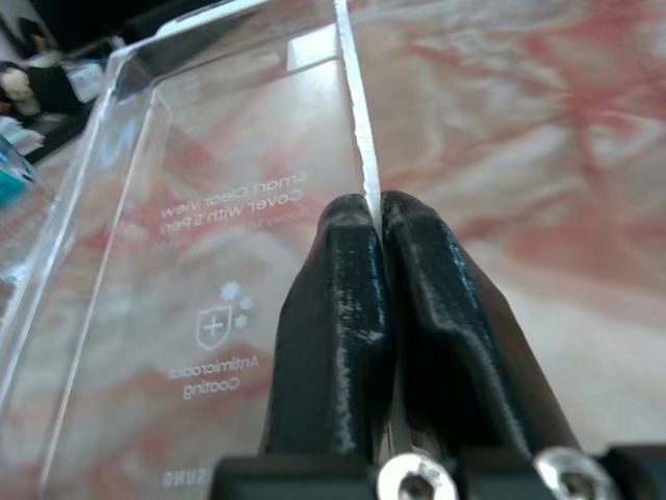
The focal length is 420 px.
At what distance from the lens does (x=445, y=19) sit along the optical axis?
0.398 meters

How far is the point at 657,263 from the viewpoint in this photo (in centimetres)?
15.3

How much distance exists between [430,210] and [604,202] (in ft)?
0.483

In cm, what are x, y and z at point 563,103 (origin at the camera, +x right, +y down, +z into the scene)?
(13.5, -8.1, 24.6)

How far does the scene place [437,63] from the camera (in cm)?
33.1

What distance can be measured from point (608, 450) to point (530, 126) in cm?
22.3

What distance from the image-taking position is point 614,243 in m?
0.165

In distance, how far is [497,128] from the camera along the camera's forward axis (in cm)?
24.7

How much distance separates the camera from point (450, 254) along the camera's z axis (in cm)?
6.5

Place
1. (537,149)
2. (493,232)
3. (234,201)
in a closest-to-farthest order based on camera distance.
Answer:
(234,201), (493,232), (537,149)

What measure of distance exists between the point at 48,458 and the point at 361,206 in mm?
99

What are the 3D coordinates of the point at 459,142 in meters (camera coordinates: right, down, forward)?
(0.075, -0.059, 0.250)

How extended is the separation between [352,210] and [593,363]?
0.357ft

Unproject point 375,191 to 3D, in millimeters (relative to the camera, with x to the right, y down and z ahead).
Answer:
(9, -11, 92)

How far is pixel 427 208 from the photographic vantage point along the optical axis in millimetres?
76

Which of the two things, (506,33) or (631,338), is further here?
(506,33)

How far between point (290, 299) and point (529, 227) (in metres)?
0.151

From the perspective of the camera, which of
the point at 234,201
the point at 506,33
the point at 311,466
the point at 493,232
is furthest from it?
the point at 506,33

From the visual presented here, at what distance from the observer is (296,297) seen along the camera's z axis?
0.066 metres

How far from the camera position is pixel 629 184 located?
18.6 centimetres

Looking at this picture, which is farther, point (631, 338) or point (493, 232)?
point (493, 232)

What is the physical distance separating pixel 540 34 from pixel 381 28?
0.156 meters
